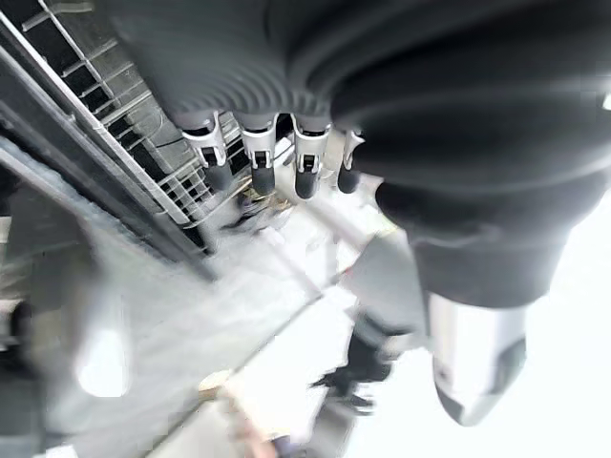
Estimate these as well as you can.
1. Depth of pixel (378, 291) from the viewer?
Options: 4.4 in | 12.2 in | 7.4 in
12.2 in
2. How far into the scene is pixel (419, 198), counting from the camera?
Options: 1.5 in | 2.9 in
2.9 in
3. Which would the camera see as farther away: pixel (466, 144) or pixel (598, 29)?
Options: pixel (466, 144) | pixel (598, 29)
pixel (466, 144)
4. Find the distance between pixel (481, 262) and the camera.
Options: 7.0 in | 1.8 in | 3.5 in
3.5 in
5. Distance of pixel (448, 68) from the lens?
Options: 3.1 in | 2.1 in
2.1 in
6. Guess how far pixel (297, 56) is from the lens.
Options: 2.1 in | 1.1 in
2.1 in
